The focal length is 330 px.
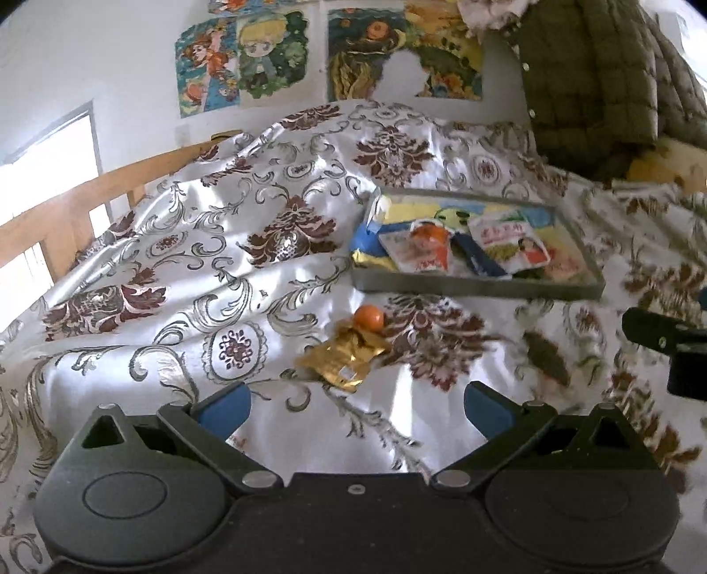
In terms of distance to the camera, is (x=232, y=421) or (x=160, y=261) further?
(x=160, y=261)

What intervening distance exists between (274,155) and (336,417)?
613 millimetres

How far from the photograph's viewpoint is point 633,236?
16.24 inches

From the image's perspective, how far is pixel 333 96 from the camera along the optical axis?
0.940 m

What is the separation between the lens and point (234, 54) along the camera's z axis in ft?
2.752

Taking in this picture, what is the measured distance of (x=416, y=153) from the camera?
24.51 inches

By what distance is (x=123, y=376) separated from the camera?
210mm

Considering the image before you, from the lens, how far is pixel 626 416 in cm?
20.1

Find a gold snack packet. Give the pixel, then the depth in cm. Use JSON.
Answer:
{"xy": [344, 357], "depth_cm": 30.9}

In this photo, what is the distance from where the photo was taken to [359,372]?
11.72 inches

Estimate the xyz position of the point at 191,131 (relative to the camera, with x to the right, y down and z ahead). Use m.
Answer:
(-0.612, -0.640, 0.986)

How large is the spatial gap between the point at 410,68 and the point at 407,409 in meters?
1.075

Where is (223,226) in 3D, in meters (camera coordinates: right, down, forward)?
(-0.233, -0.137, 0.532)

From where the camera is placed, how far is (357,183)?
0.591 m

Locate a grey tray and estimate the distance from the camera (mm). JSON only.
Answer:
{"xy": [477, 289], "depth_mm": 398}

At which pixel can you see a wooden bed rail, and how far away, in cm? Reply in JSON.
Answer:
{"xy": [88, 194], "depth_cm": 40.7}

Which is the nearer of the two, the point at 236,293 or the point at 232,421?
the point at 232,421

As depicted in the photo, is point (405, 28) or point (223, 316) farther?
point (405, 28)

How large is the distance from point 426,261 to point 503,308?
0.417 ft

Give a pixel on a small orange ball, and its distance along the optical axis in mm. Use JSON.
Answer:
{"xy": [369, 317], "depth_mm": 359}

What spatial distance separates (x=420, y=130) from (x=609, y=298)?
1.718 feet
